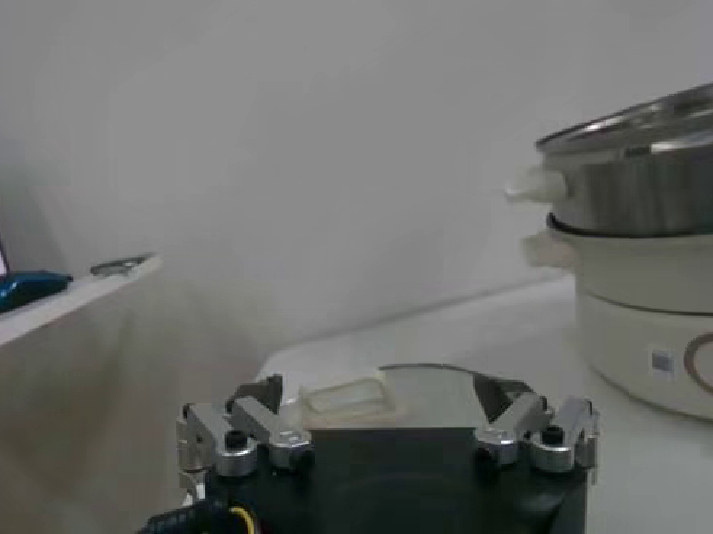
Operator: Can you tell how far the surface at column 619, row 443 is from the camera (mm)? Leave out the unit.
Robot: 356
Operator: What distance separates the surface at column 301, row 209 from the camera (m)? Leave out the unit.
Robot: 0.746
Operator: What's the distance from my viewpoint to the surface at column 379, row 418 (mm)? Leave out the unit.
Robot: 439
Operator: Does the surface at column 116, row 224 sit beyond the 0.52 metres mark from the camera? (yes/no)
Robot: yes
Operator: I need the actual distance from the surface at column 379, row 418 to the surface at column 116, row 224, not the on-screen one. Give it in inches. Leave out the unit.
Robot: 22.9
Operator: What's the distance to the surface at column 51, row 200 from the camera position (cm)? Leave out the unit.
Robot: 78.6
